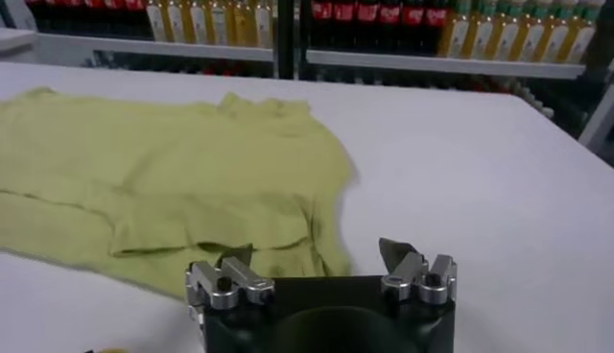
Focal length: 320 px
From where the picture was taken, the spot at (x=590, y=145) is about 96cm away.
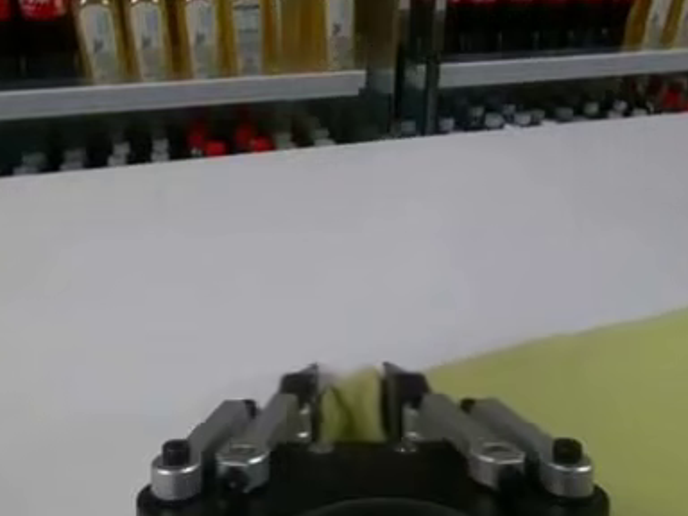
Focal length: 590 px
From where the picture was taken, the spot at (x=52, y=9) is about 78cm away.
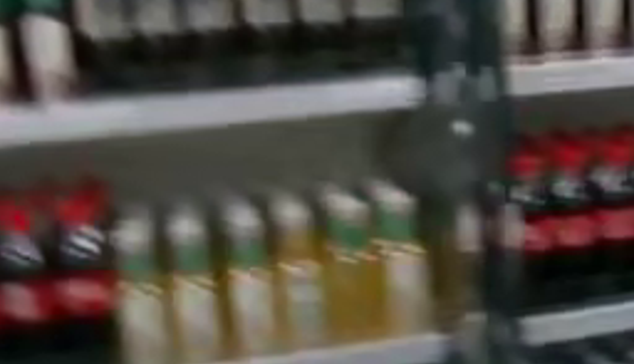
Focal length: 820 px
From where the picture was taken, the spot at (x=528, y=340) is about 113cm away.
